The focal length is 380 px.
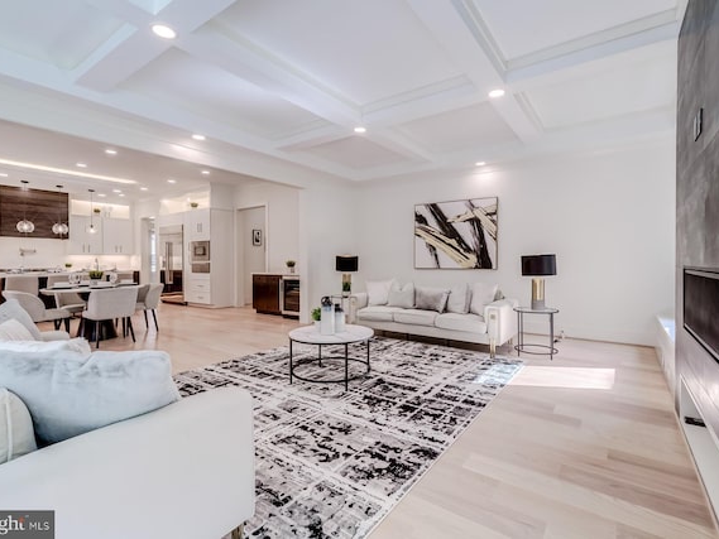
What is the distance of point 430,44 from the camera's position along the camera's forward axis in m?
3.01

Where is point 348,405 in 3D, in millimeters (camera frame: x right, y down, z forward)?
(-87, 1073, 2983)

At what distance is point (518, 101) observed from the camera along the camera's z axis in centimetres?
387

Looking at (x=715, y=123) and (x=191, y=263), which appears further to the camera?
(x=191, y=263)

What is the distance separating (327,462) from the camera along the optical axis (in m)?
2.17

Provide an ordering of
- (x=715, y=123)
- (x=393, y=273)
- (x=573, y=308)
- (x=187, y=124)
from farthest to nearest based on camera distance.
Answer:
(x=393, y=273) > (x=573, y=308) > (x=187, y=124) > (x=715, y=123)

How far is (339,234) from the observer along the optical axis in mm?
7345

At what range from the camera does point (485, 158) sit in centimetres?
551

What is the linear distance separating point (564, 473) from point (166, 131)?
4.97m

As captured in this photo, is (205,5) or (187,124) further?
(187,124)

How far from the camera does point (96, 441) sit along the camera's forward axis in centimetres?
110

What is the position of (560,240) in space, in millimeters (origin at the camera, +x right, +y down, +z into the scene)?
(2887, -417, 5347)

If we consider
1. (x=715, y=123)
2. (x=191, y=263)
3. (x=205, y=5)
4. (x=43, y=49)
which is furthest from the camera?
(x=191, y=263)

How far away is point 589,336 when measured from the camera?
16.8 feet

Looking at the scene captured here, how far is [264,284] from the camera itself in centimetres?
773

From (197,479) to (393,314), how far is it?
3.96 meters

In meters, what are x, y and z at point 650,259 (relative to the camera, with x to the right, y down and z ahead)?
(3.68, -0.13, 4.68)

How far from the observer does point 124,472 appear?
1.11 metres

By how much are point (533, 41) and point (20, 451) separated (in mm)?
3773

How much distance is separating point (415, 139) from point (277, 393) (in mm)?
3814

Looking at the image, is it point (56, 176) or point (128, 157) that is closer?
point (128, 157)

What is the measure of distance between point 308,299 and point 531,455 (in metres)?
5.18

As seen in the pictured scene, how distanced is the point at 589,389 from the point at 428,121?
3376mm
